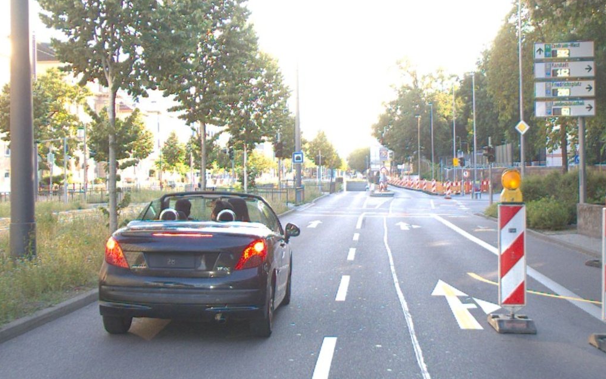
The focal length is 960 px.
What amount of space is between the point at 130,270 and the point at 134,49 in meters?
9.39

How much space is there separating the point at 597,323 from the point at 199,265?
4.72 meters

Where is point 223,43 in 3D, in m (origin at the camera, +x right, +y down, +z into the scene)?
(-2.33, -4.06, 28.05)

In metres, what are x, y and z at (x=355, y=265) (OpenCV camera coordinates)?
(0.93, 1.28, 16.94)

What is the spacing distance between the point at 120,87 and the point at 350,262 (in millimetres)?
5316

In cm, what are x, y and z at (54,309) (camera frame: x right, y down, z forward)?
(-265, 122, 1028)

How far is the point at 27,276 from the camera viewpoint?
11.9 meters

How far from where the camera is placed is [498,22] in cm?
4087

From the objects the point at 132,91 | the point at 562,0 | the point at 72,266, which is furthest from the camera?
the point at 562,0

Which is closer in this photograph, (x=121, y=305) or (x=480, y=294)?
(x=121, y=305)

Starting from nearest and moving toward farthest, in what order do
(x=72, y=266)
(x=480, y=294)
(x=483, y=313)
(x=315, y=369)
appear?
(x=315, y=369)
(x=483, y=313)
(x=72, y=266)
(x=480, y=294)

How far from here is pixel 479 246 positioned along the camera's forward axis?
21836 millimetres

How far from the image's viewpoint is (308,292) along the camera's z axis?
13.0m

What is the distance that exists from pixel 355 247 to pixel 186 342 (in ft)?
39.5

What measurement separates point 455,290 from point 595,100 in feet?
68.5

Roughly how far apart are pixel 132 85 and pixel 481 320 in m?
10.2

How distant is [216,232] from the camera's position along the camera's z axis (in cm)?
886

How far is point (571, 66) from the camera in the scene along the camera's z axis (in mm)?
29408

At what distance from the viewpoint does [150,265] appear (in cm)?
878

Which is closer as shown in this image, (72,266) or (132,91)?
(72,266)

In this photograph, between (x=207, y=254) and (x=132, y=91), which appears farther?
(x=132, y=91)

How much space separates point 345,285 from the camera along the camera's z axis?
13.8m

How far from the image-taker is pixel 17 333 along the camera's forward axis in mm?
9229
